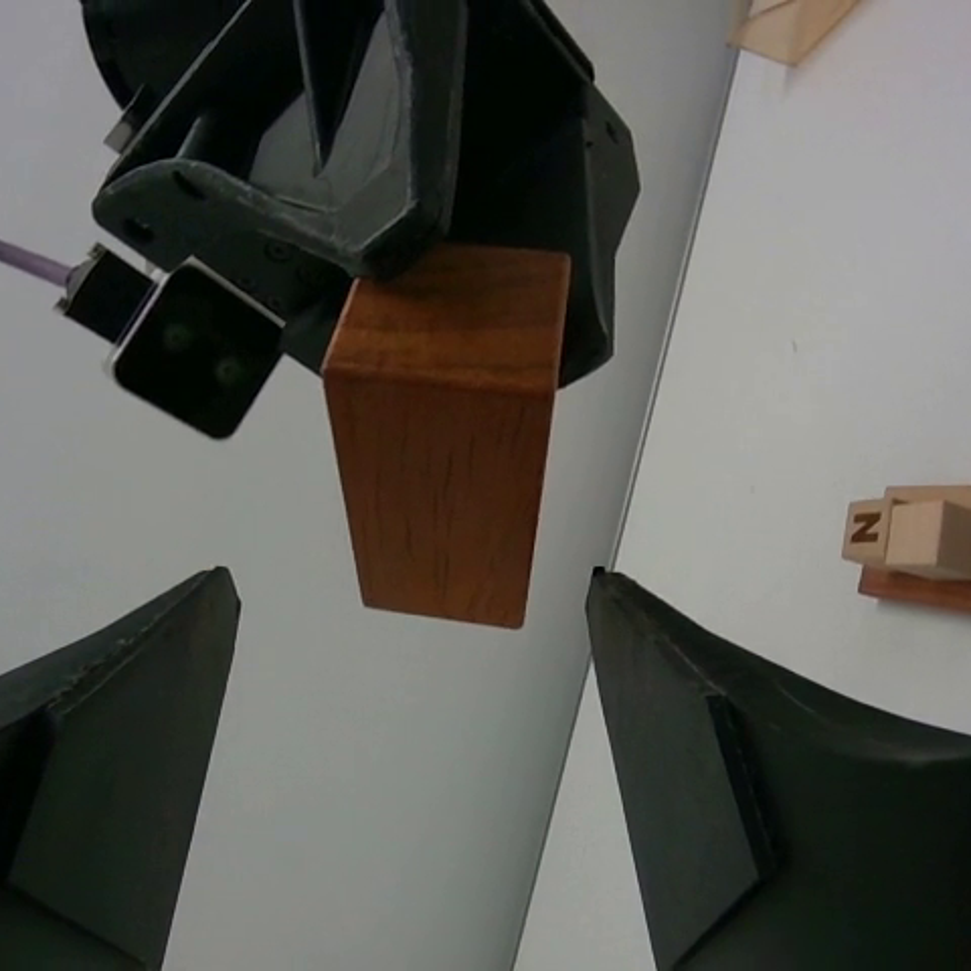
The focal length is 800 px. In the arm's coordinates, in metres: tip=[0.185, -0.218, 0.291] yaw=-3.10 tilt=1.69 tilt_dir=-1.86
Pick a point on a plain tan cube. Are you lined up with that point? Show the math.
Plain tan cube: pixel (943, 541)
Spot straight below the gripper: right of the image
Error right in the image ≈ -0.019 m
Error up in the image ≈ 0.161 m
Image right, in the arm's axes = (cos(yaw), sin(yaw)) = (cos(-3.10), sin(-3.10)) = (-0.999, -0.042)
Image up, in the arm's axes = (-sin(yaw), cos(yaw)) = (0.042, -0.999)
Move = error right × image right + error up × image up = -0.019 × (-0.999, -0.042) + 0.161 × (0.042, -0.999) = (0.026, -0.160) m
Goal = tip + move = (0.185, -0.218) + (0.026, -0.160) = (0.211, -0.378) m
Distance to move = √(0.026² + (-0.160)²) = 0.162 m
Lined up (within 0.02 m)? 0.162 ≥ 0.02, so no
